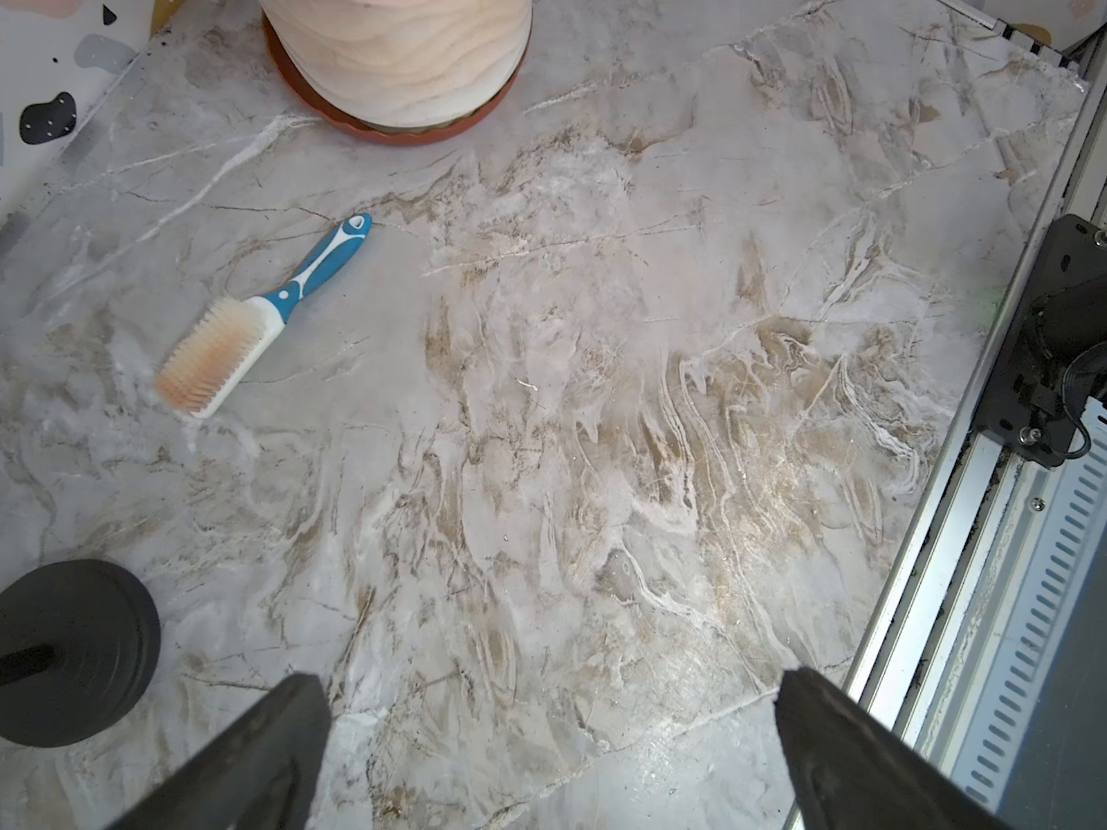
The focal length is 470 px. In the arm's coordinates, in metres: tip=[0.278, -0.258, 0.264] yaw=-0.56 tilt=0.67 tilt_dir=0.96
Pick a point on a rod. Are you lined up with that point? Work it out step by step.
Rod: at (10, 670)
Spot straight below the gripper: (539, 576)
Gap right in the image ≈ -0.320 m
Gap up in the image ≈ -0.046 m
Image right, in the arm's axes = (cos(yaw), sin(yaw)) = (cos(-0.56), sin(-0.56)) = (0.847, -0.531)
Image up, in the arm's axes = (-sin(yaw), cos(yaw)) = (0.531, 0.847)
Move = gap right × image right + gap up × image up = -0.320 × (0.847, -0.531) + (-0.046) × (0.531, 0.847) = (-0.295, 0.131) m
Goal = tip + move = (0.278, -0.258) + (-0.295, 0.131) = (-0.017, -0.127) m
Distance to move = √((-0.295)² + 0.131²) = 0.323 m
Lined up (within 0.02 m)? 0.323 ≥ 0.02, so no
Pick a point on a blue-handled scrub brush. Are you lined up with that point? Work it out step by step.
Blue-handled scrub brush: at (243, 337)
Spot straight below the gripper: (539, 576)
Gap right in the image ≈ -0.211 m
Gap up in the image ≈ 0.157 m
Image right, in the arm's axes = (cos(yaw), sin(yaw)) = (cos(-0.56), sin(-0.56)) = (0.847, -0.531)
Image up, in the arm's axes = (-sin(yaw), cos(yaw)) = (0.531, 0.847)
Move = gap right × image right + gap up × image up = -0.211 × (0.847, -0.531) + 0.157 × (0.531, 0.847) = (-0.095, 0.245) m
Goal = tip + move = (0.278, -0.258) + (-0.095, 0.245) = (0.183, -0.013) m
Distance to move = √((-0.095)² + 0.245²) = 0.263 m
Lined up (within 0.02 m)? 0.263 ≥ 0.02, so no
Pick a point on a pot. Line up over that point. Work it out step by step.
Pot: at (402, 57)
Spot straight below the gripper: (539, 576)
Gap right in the image ≈ -0.096 m
Gap up in the image ≈ 0.329 m
Image right, in the arm's axes = (cos(yaw), sin(yaw)) = (cos(-0.56), sin(-0.56)) = (0.847, -0.531)
Image up, in the arm's axes = (-sin(yaw), cos(yaw)) = (0.531, 0.847)
Move = gap right × image right + gap up × image up = -0.096 × (0.847, -0.531) + 0.329 × (0.531, 0.847) = (0.093, 0.330) m
Goal = tip + move = (0.278, -0.258) + (0.093, 0.330) = (0.371, 0.072) m
Distance to move = √(0.093² + 0.330²) = 0.343 m
Already lined up (within 0.02 m)? 0.343 ≥ 0.02, so no
